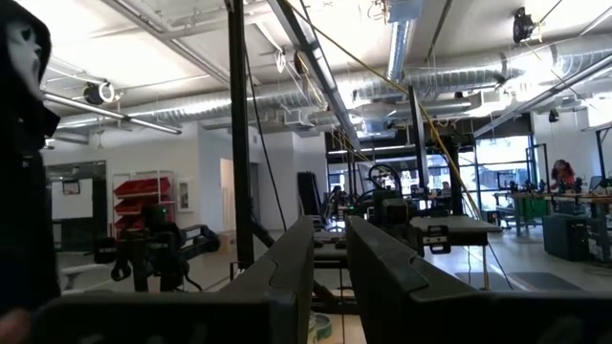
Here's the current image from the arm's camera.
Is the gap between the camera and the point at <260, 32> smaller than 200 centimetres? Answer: No.
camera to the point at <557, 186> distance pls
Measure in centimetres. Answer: 487 centimetres.
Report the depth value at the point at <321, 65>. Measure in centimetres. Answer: 304 centimetres.
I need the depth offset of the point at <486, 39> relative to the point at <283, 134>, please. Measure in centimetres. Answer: -193 centimetres.
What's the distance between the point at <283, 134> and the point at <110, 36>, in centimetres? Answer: 335 centimetres.
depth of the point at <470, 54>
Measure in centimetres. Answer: 451 centimetres.
